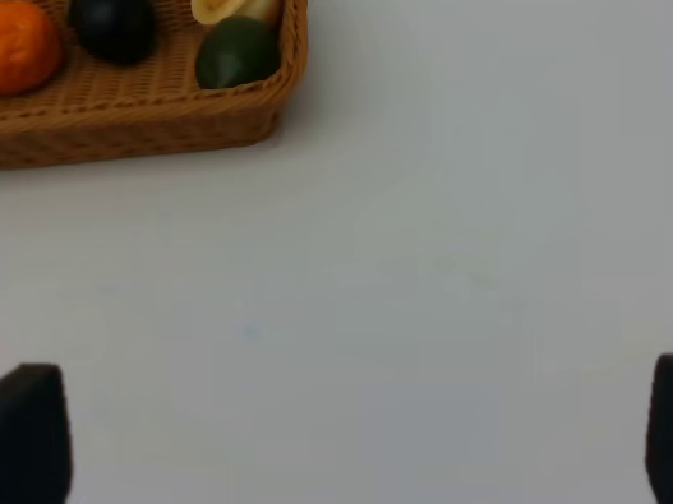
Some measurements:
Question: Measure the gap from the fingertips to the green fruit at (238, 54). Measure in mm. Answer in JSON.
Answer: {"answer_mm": 426}

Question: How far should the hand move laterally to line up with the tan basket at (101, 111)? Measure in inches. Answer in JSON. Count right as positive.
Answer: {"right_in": -5.9}

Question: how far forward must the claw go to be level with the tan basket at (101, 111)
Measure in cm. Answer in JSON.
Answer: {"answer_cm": 37.8}

